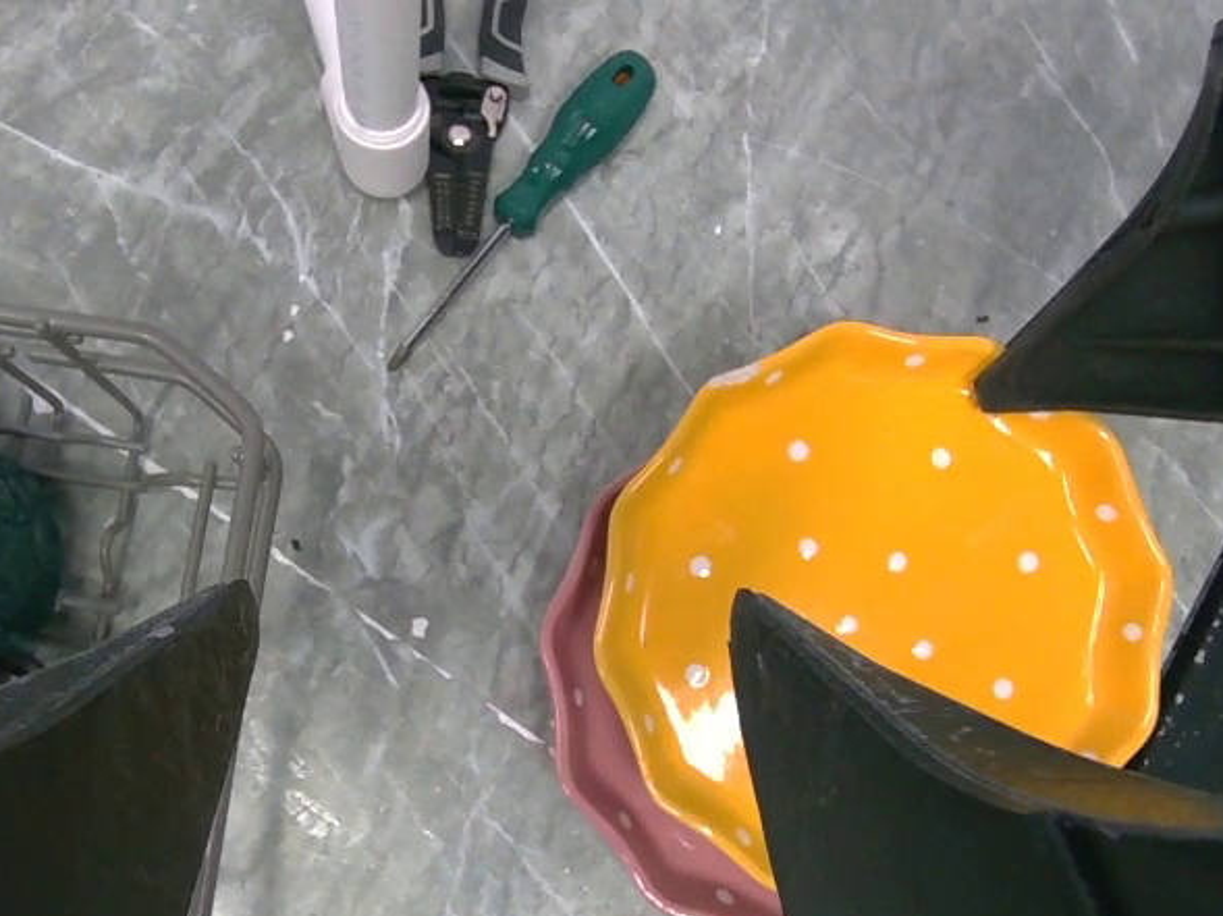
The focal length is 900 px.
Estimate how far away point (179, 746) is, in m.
0.117
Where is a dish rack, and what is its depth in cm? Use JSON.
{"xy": [79, 420], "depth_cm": 32.8}
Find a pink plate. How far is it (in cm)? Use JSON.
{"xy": [692, 881], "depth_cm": 30.6}
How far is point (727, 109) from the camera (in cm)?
38.1
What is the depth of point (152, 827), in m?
0.109
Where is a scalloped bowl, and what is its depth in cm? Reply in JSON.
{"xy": [935, 520], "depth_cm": 32.0}
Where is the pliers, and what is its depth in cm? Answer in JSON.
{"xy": [472, 98], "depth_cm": 36.2}
